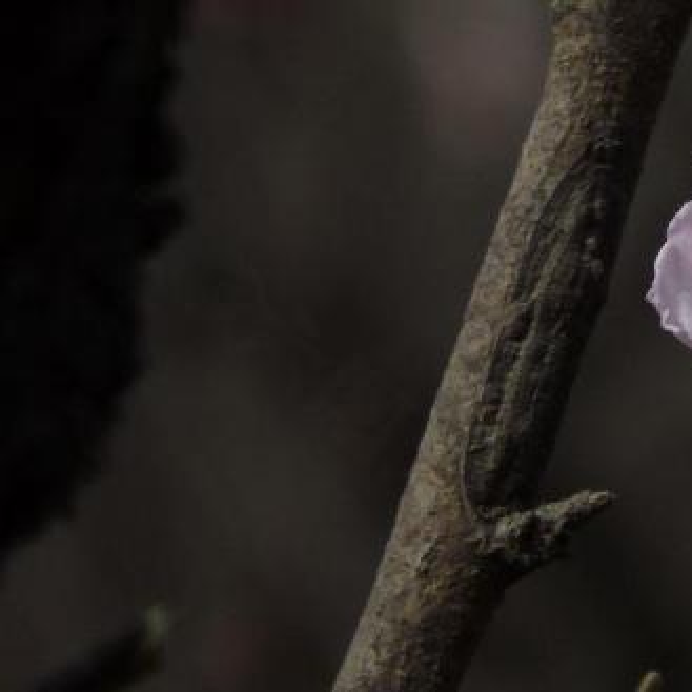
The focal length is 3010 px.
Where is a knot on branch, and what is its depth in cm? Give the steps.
Position in the image: (541, 531)
Edge pixels: (491, 556), (613, 495)
Span in pixels = √((613 − 491)² + (556 − 495)²) = 136 px
Real span ≈ 1.6 cm
Distance = focal length × real span ÷ span in pixels = 3010 × 1.6 ÷ 136 = 35.4 cm
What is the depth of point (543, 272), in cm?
36.9
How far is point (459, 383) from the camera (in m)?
0.372
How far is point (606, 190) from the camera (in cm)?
37.1
